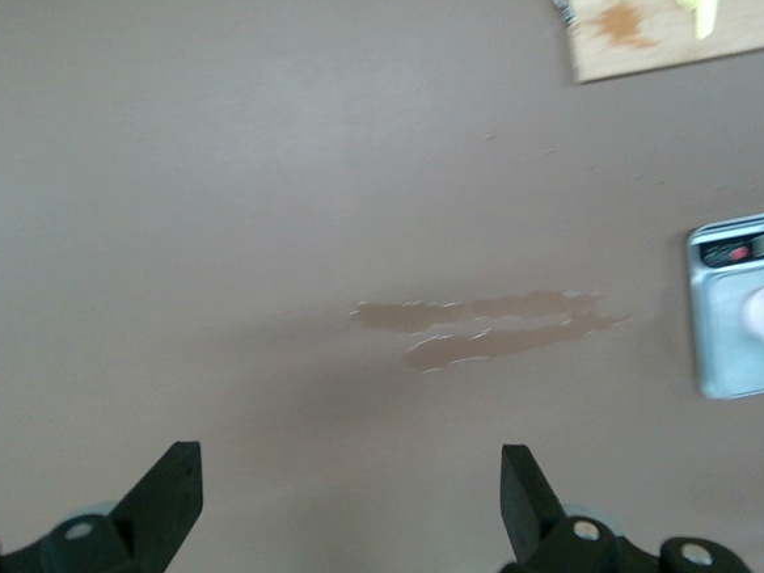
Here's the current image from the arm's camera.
Give me the side offset to the brown wet stain near (412, 316), measured from the fingertips. Measure in cm. 3.9 right
Quick check: fingertips to the brown wet stain near (412, 316), along the approach axis, how far in cm? Just the number. 40.5
